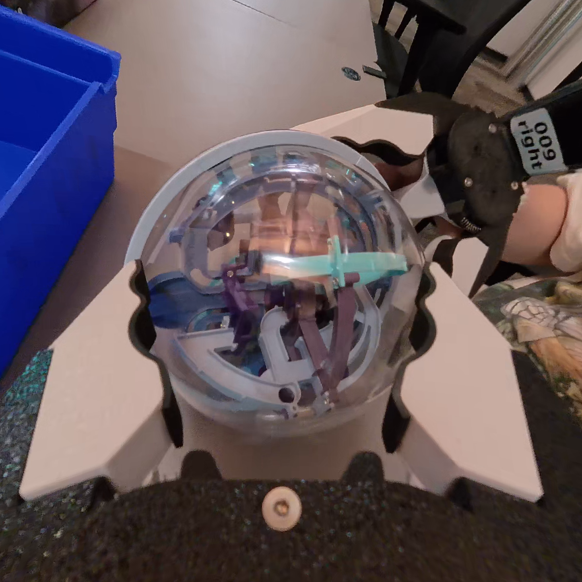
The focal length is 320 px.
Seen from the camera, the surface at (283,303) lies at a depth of 13 cm.
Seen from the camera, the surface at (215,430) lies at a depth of 22 cm.
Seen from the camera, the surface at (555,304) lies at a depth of 34 cm.
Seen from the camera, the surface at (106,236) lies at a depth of 25 cm.
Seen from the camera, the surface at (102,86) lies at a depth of 19 cm.
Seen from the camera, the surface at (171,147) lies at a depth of 32 cm.
